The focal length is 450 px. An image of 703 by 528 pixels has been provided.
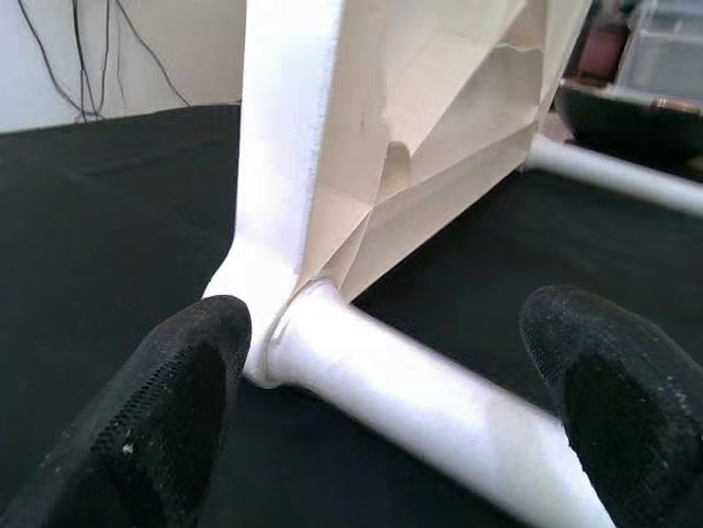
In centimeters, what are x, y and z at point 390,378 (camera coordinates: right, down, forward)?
(1.5, 4.8, 17.6)

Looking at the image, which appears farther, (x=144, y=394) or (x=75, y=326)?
(x=75, y=326)

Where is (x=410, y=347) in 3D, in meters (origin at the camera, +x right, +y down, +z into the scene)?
(0.025, 0.038, 0.187)

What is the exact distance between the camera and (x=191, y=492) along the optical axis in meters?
0.070

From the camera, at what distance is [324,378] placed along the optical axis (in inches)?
7.36

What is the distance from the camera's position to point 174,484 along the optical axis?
0.066 m

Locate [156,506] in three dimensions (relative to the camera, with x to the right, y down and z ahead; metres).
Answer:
(-0.027, 0.035, 0.063)

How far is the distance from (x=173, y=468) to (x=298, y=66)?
13.7 centimetres

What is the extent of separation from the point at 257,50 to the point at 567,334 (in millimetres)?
144

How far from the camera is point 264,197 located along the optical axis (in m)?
0.191

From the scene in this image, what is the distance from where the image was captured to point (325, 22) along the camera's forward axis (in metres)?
0.151

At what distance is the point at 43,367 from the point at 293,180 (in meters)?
0.151

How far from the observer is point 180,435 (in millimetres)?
68

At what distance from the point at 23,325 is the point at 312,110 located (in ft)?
0.645

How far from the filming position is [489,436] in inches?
6.25

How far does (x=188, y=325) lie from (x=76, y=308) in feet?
0.723

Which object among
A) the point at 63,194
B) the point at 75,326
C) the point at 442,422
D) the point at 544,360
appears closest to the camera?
the point at 544,360

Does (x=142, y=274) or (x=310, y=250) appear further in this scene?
(x=142, y=274)

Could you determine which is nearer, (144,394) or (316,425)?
(144,394)

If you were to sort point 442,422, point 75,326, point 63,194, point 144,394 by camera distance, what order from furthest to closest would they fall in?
point 63,194, point 75,326, point 442,422, point 144,394

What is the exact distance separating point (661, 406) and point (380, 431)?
0.136 meters

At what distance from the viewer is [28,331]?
0.765 feet

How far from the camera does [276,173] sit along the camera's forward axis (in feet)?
0.602
